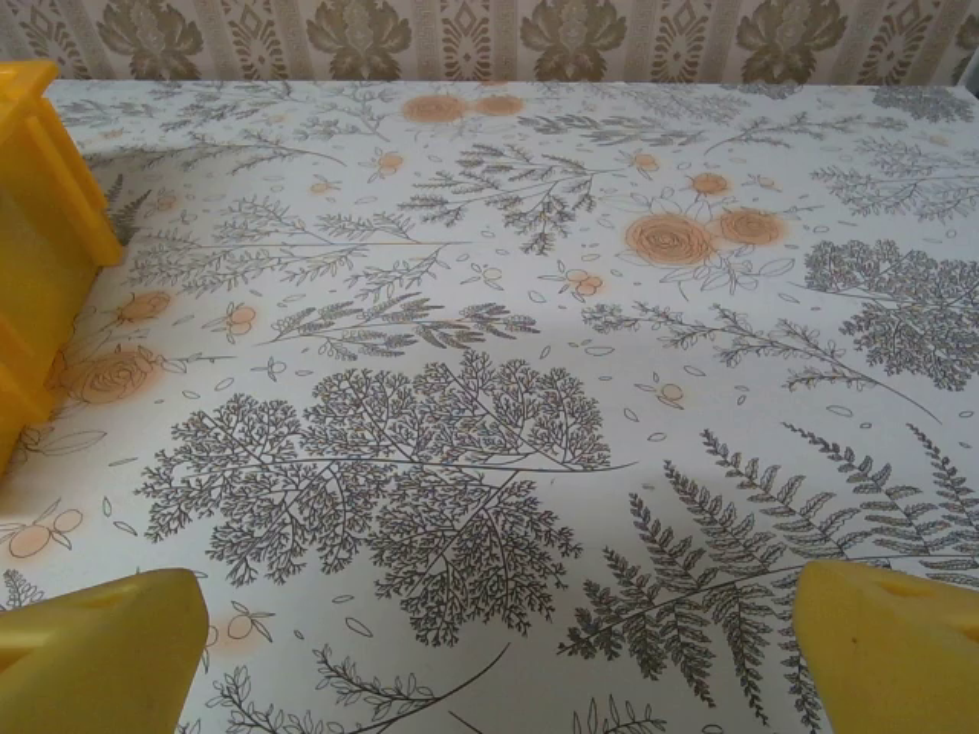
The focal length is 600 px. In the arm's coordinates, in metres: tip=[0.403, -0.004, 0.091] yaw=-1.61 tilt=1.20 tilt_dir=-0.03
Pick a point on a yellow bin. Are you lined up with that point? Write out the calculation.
Yellow bin: at (55, 233)
Where the gripper would land, going straight down: (505, 720)
Gap right in the image ~ -0.176 m
Gap up in the image ~ 0.164 m
Image right, in the arm's axes = (cos(yaw), sin(yaw)) = (cos(-1.61), sin(-1.61)) = (-0.039, -0.999)
Image up, in the arm's axes = (-sin(yaw), cos(yaw)) = (0.999, -0.039)
Move = gap right * image right + gap up * image up = -0.176 * (-0.039, -0.999) + 0.164 * (0.999, -0.039) = (0.171, 0.169) m
Goal = tip + move = (0.403, -0.004) + (0.171, 0.169) = (0.574, 0.165) m
Length of the move = sqrt(0.171**2 + 0.169**2) = 0.240 m
Lined up (within 0.02 m)? 0.240 >= 0.02, so no
